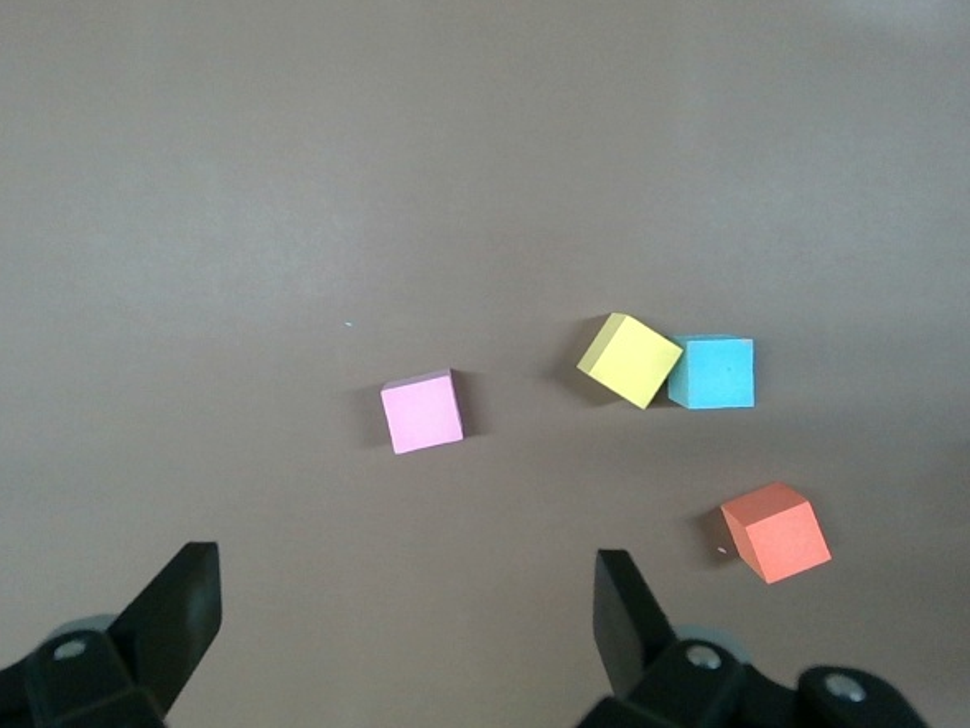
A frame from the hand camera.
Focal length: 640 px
(1) If a robot misplaced the purple block at (422, 414) onto the yellow block at (628, 358)'s location, which direction in the image fixes it, left or right?
A. right
B. left
Solution: B
(2) If paper is unrolled rightward across the image from beyond both, which of the purple block at (422, 414) or the yellow block at (628, 358) vanishes under it first?
A. the yellow block
B. the purple block
Solution: B
